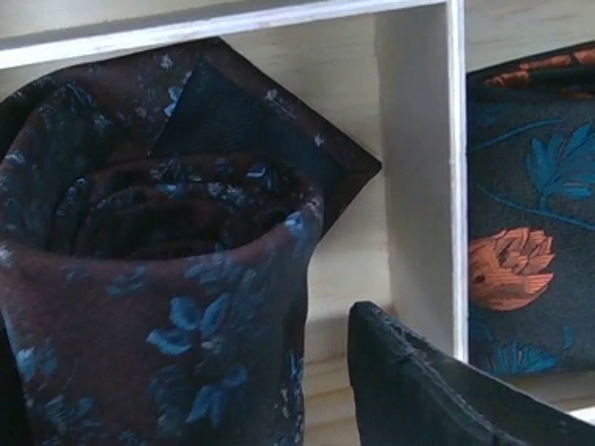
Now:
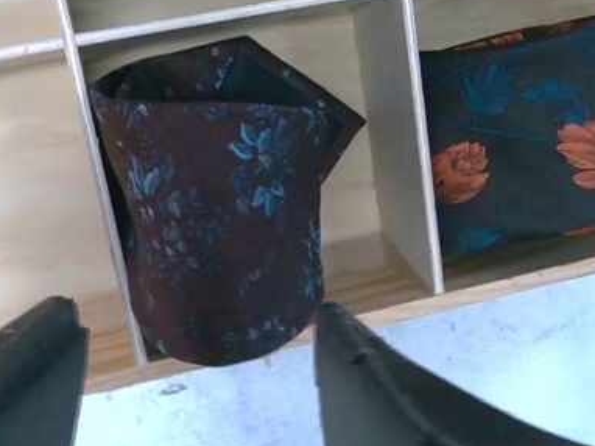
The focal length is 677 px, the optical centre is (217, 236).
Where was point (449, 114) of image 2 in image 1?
[503, 188]
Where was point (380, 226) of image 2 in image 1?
[391, 300]
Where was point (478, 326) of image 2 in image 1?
hidden
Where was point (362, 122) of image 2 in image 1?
[376, 166]
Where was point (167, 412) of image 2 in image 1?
out of view
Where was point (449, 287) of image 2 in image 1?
hidden
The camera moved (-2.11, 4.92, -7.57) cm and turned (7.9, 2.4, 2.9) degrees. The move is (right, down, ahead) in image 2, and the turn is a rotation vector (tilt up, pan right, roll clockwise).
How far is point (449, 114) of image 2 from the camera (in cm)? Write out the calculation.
Match in image 1: (503, 188)
Lens distortion: small
Corrected for the turn = (503, 188) rotated by (-7.9, -2.4, -2.9) degrees = (469, 268)
Shift in y = 268 − 114 = 154 px
Pixels from centre = 268 − 236 = 32 px
Depth = (focal length × move down − pixels from centre × move ahead) / shift = (677 × 4.92 − 32 × (-7.57)) / 154 = (3330.84 − (-242.24)) / 154 = 3573.08 / 154 = 23.2 cm
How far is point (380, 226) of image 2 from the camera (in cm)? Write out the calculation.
Match in image 1: (391, 300)
Lens distortion: small
Corrected for the turn = (391, 300) rotated by (-7.9, -2.4, -2.9) degrees = (370, 386)
Shift in y = 386 − 226 = 160 px
Pixels from centre = 386 − 236 = 150 px
Depth = (focal length × move down − pixels from centre × move ahead) / shift = (677 × 4.92 − 150 × (-7.57)) / 160 = (3330.84 − (-1135.5)) / 160 = 4466.34 / 160 = 27.9 cm
